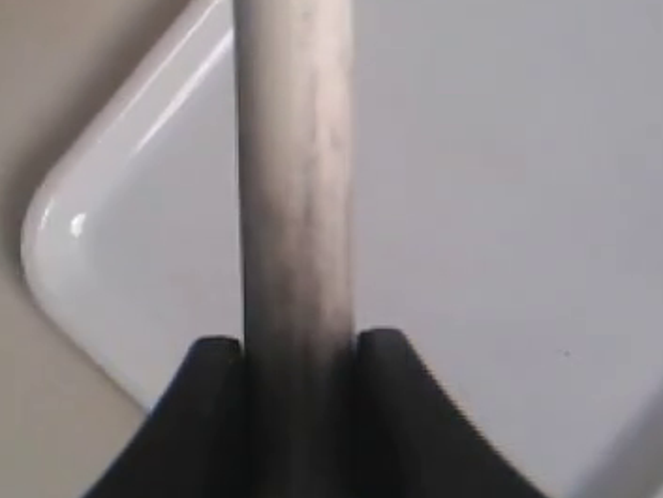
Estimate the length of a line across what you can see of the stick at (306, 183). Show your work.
Real size: about 1.2 cm
Endpoints: (242, 184), (349, 183)
Apparent size = sqrt((349 - 242)^2 + (184 - 183)^2) = 107 px
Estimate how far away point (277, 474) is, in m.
0.104
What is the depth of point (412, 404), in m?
0.096
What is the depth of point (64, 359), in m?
0.290
